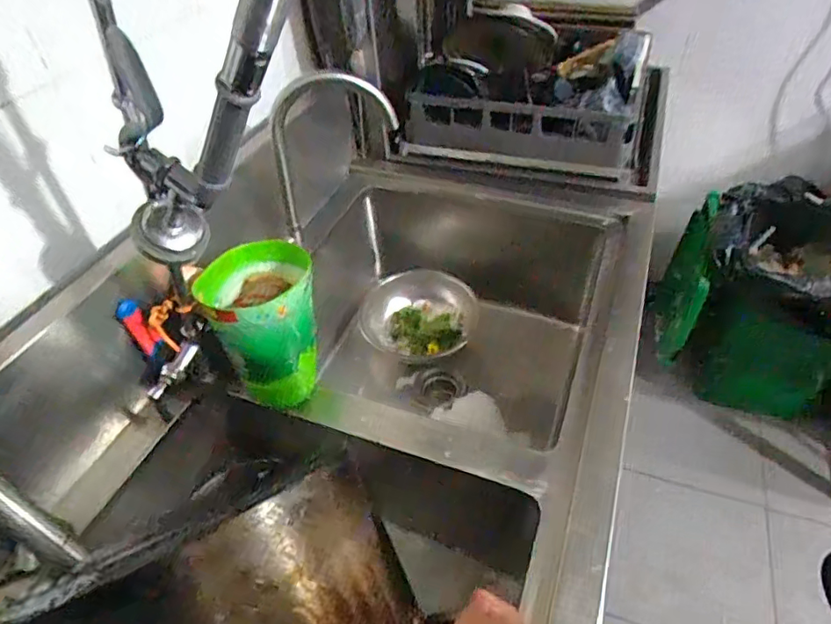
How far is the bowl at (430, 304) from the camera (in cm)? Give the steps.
Opposite edges: (357, 316), (476, 316)
Actual span ≈ 26.3 cm
Span in pixels = 476 - 357 = 119 px
Focal length ≈ 530 px
Depth = focal length * actual span / span in pixels = 530 * 26.3 / 119 = 117.1 cm
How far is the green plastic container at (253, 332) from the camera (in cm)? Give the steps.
Opposite edges: (269, 238), (269, 406)
Actual span ≈ 23.3 cm
Span in pixels = 406 - 238 = 168 px
Depth = focal length * actual span / span in pixels = 530 * 23.3 / 168 = 73.5 cm
